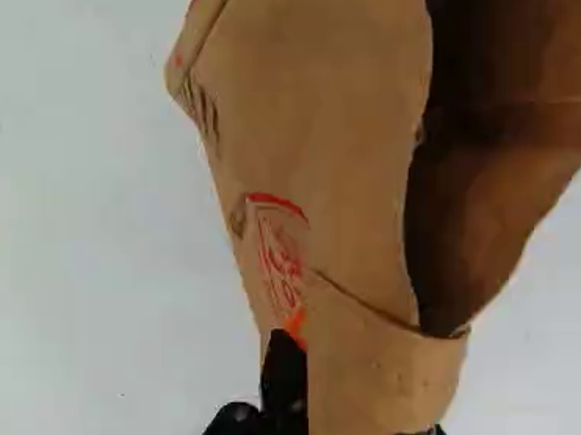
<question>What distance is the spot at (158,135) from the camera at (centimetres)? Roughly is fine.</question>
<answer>about 56 centimetres</answer>
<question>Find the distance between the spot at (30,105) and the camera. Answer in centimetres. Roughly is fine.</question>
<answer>about 58 centimetres</answer>
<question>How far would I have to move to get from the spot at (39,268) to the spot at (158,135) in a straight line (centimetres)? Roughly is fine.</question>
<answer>about 31 centimetres</answer>
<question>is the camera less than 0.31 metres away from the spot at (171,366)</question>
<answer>nope</answer>
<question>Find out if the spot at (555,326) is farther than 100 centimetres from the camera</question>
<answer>nope</answer>
